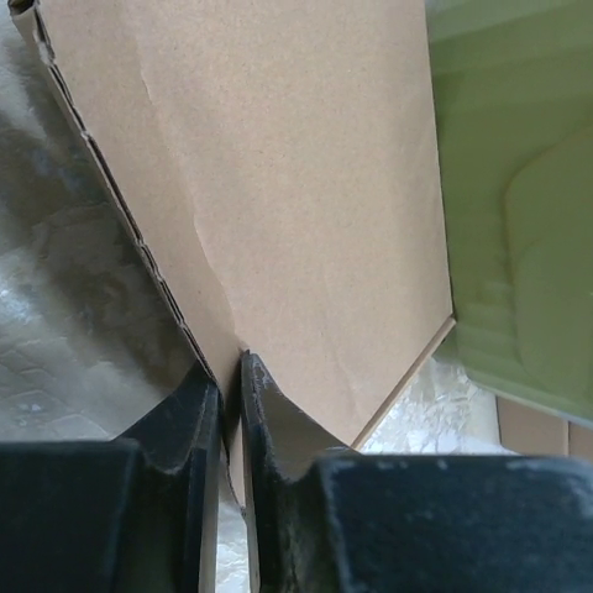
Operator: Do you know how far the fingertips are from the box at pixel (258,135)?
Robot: Right now, the box at pixel (258,135) is 2.7 in from the gripper tips.
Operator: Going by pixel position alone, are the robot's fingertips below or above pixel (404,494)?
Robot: The robot's fingertips appear above pixel (404,494) in the camera image.
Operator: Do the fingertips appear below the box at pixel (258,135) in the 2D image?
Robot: Yes.
